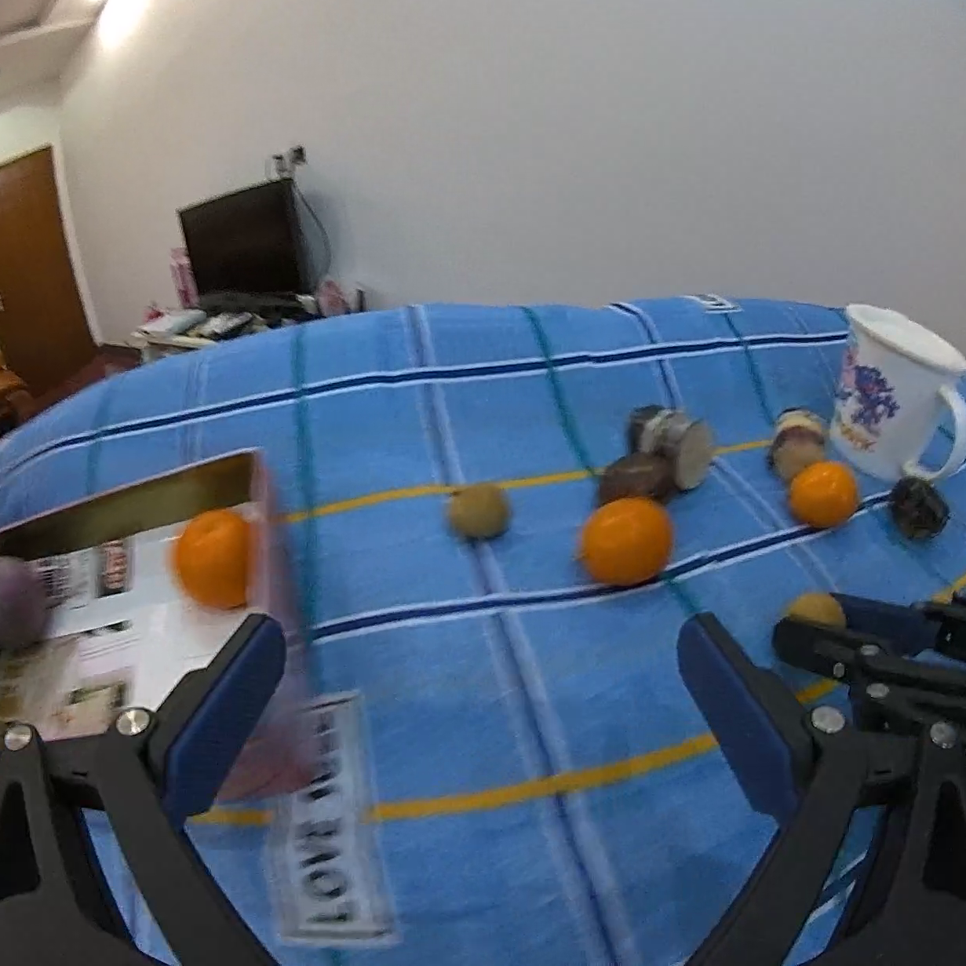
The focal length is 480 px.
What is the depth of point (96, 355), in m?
3.03
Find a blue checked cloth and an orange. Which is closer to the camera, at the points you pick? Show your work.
Blue checked cloth: at (553, 808), depth ≈ 12.2 cm
Orange: at (627, 535), depth ≈ 18.6 cm
Compare the depths: 12.2 < 18.6
Closer to the camera: blue checked cloth
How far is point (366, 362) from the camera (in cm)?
28.4
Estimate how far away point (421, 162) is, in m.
1.17
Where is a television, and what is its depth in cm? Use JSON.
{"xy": [243, 238], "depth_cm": 147.0}
